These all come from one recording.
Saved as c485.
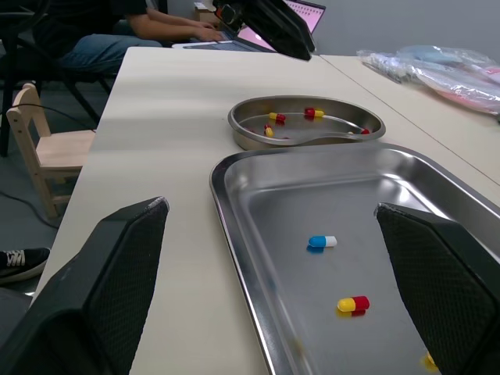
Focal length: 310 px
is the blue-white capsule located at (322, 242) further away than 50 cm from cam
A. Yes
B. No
B
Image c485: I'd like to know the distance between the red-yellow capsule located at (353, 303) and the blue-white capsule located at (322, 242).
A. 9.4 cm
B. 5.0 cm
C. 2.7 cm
B
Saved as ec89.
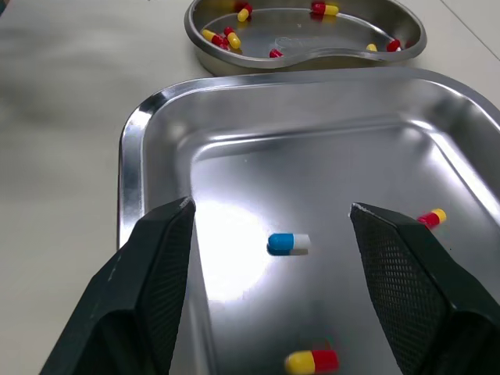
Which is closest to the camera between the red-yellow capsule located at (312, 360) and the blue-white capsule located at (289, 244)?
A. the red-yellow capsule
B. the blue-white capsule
A
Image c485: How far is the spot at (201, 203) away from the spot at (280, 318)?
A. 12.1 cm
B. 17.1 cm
A
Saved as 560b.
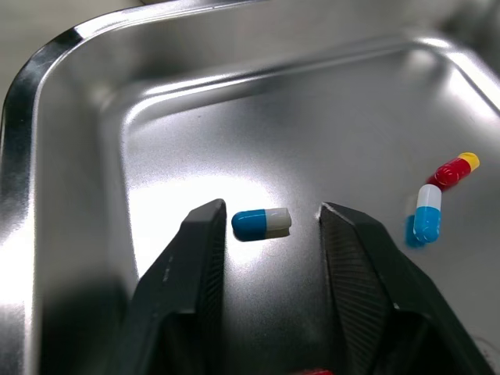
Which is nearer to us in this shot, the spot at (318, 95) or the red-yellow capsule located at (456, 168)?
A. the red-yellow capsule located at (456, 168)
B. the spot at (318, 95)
A
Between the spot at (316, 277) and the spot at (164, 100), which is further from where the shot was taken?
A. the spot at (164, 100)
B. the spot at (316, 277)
A
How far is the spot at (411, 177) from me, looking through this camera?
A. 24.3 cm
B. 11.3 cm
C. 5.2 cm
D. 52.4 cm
B
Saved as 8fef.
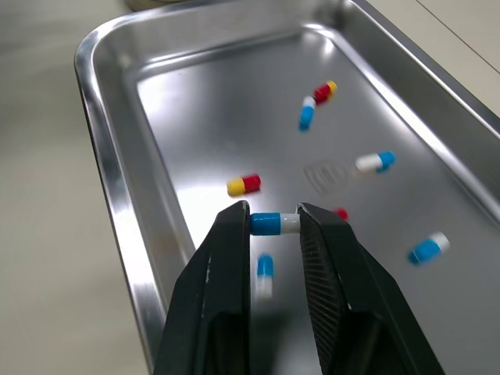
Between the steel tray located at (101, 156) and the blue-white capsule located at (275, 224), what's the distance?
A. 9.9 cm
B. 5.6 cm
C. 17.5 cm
A
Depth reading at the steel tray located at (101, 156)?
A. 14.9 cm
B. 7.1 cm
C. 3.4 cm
A
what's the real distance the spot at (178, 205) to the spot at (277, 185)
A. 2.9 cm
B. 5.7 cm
B
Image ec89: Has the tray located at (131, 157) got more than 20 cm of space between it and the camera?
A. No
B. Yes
A
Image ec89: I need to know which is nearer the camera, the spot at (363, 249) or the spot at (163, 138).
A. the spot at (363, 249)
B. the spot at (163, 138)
A
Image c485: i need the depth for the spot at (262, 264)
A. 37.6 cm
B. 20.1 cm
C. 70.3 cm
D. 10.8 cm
B
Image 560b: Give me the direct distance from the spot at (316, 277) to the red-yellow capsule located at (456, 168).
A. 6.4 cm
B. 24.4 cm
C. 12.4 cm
A
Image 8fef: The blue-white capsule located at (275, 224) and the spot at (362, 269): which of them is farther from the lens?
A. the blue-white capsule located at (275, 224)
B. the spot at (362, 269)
A
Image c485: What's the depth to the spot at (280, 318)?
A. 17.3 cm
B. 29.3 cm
A
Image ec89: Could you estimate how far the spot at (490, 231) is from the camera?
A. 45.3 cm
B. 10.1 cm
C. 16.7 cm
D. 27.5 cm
C
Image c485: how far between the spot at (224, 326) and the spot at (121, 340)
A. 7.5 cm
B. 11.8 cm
B
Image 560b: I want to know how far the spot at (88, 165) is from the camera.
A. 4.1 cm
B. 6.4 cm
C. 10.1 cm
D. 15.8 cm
C
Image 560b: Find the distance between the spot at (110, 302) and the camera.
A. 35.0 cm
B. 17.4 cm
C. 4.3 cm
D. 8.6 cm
D
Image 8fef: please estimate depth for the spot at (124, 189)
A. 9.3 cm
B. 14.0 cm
B
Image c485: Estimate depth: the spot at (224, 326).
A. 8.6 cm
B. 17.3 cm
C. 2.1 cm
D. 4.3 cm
B
